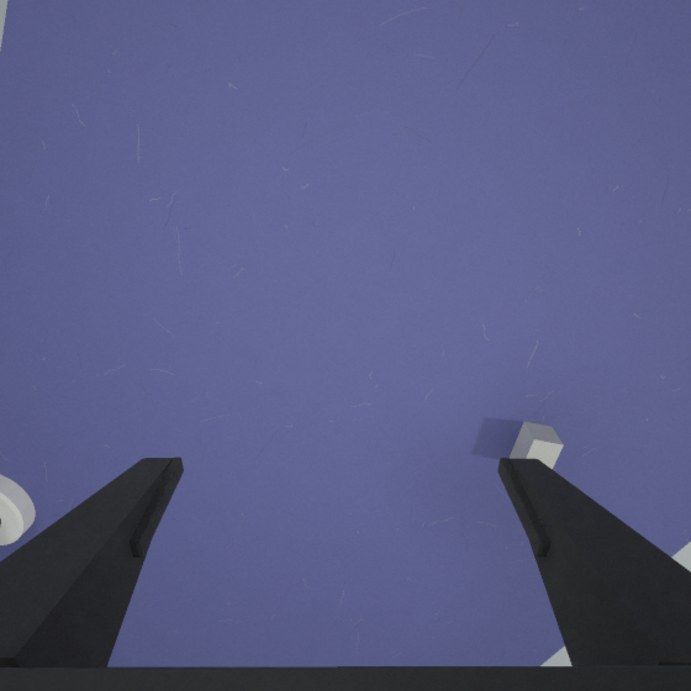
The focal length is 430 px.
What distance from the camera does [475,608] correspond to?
0.490 m

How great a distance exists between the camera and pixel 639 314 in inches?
13.59

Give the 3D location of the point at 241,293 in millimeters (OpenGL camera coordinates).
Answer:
(-87, 44, -362)

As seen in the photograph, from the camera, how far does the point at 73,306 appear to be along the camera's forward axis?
1.241ft

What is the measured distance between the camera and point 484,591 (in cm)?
47.9

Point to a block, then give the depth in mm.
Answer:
(537, 443), 367 mm

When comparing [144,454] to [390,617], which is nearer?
[144,454]

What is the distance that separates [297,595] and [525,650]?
0.277 m

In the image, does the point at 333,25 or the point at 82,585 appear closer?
the point at 82,585

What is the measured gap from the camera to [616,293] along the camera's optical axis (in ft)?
1.115

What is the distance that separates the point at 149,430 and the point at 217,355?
0.113 metres

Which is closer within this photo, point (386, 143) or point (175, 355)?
point (386, 143)

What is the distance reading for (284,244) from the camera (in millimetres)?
344

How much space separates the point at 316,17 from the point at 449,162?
0.128 meters

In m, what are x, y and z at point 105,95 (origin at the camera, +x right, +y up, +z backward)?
(-0.172, 0.179, -0.311)

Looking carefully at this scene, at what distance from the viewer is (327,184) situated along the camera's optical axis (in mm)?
324

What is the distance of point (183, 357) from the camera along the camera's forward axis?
1.280ft

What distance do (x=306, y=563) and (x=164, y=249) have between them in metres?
0.360
